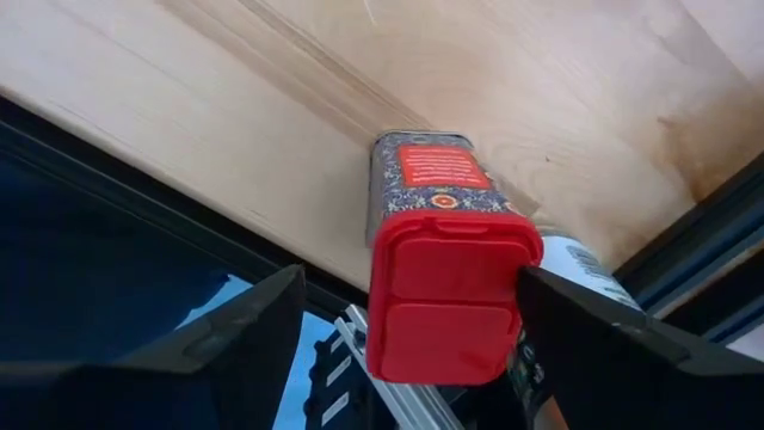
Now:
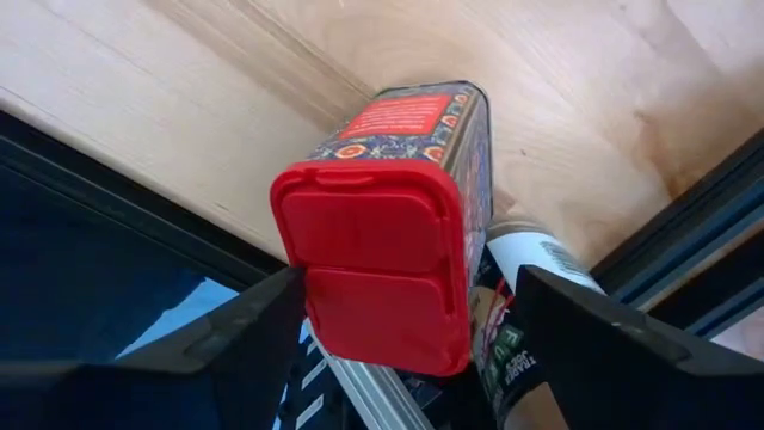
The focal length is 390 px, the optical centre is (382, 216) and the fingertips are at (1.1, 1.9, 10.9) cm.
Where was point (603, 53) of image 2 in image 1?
[624, 62]
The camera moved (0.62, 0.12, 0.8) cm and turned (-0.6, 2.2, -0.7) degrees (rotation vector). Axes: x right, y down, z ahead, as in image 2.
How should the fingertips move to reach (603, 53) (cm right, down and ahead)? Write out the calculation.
Match in image 1: (624, 62)
Lens distortion: small
Without the rotation = (624, 62) rotated by (0.6, -2.2, 0.7) degrees = (606, 64)
Disparity in y = 64 - 53 = 11 px
Pixels from centre = 64 - 216 = -152 px
Depth = (focal length * move down - pixels from centre * move ahead) / disparity = (390 * 0.12 - (-152) * 0.8) / 11 = (46.8 - (-121.6)) / 11 = 168.4 / 11 = 15.3 cm
Right of the camera = (x - centre x) * depth / focal length = (603 - 382) * 15.3 / 390 = 8.7 cm
Down from the camera = (y - centre y) * depth / focal length = (53 - 216) * 15.3 / 390 = -6.4 cm
Offset = (right, down, depth) - fingertips = (8.7, -6.4, 15.3) - (1.1, 1.9, 10.9) = (7.6, -8.3, 4.4) cm
Between the fingers? no
